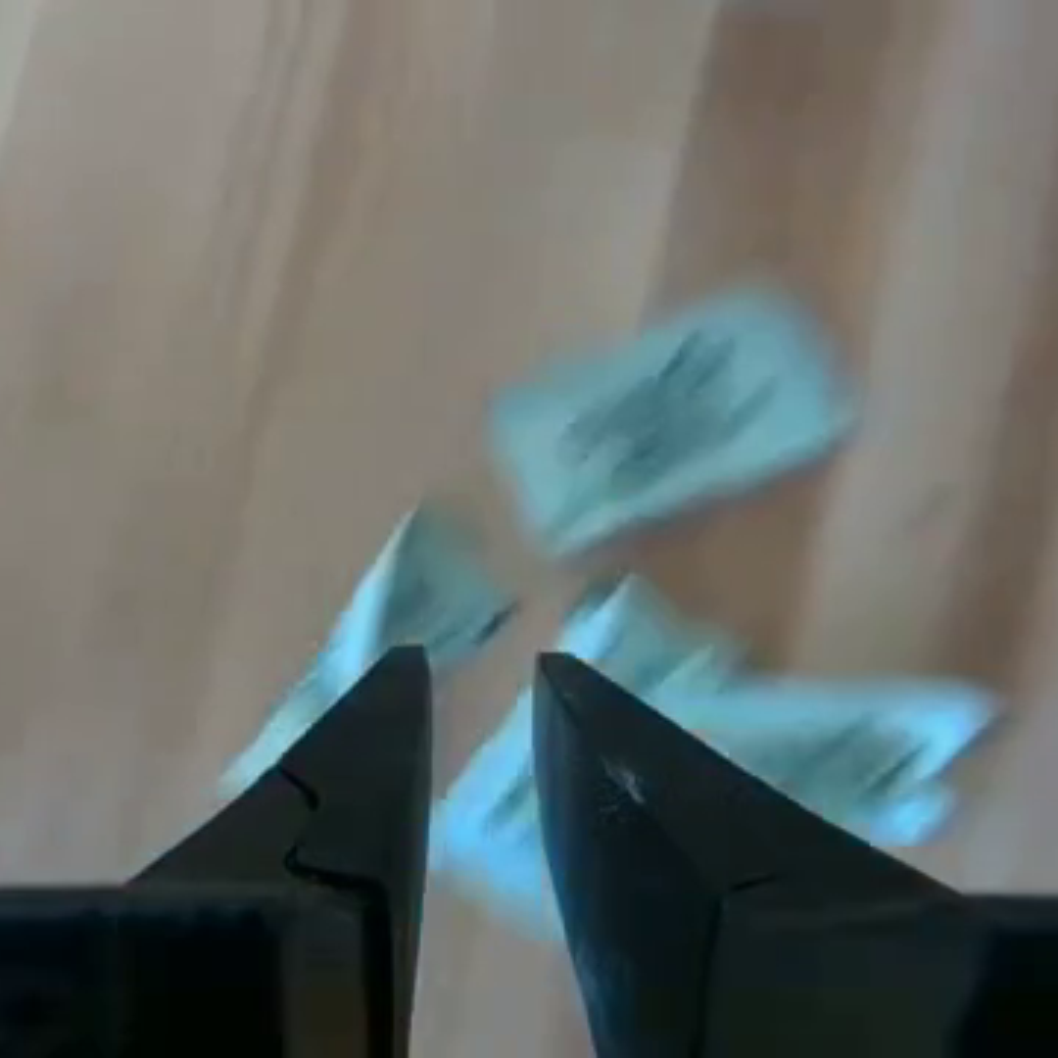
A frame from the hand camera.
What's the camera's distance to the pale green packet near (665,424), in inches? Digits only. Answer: 7.3
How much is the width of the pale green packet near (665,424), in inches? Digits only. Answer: 1.3
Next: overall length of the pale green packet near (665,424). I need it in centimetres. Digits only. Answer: 6.8
